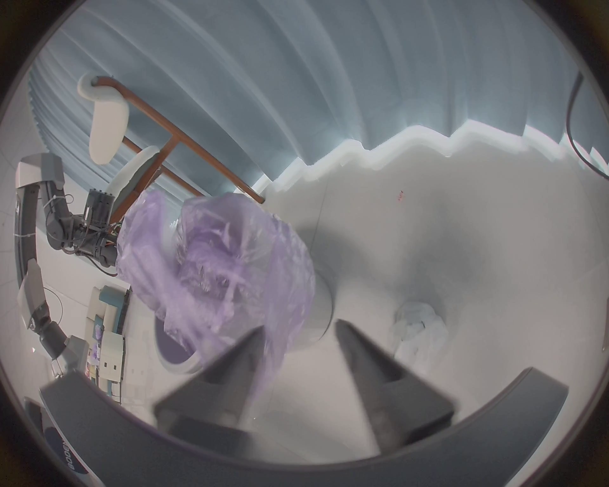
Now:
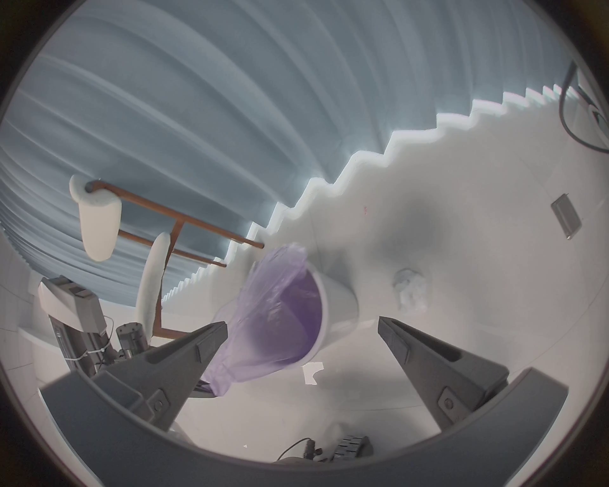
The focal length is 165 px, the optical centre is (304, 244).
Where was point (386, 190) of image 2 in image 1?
[438, 182]
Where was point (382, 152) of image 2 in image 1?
[447, 135]
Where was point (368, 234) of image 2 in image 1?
[392, 229]
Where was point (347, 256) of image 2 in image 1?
[351, 247]
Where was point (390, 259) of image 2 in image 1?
[408, 276]
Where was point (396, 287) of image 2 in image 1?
[398, 325]
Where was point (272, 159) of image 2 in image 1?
[304, 96]
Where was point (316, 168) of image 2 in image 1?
[356, 125]
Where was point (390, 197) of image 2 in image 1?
[441, 193]
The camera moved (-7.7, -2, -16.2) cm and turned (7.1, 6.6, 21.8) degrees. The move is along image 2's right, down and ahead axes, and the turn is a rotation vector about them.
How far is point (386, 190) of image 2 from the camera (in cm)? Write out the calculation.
Match in image 1: (438, 182)
Lens distortion: too large to triangulate
Depth by eye ≈ 54.1 cm
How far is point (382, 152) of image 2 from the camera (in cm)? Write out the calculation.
Match in image 1: (447, 135)
Lens distortion: too large to triangulate
Depth by eye ≈ 55.2 cm
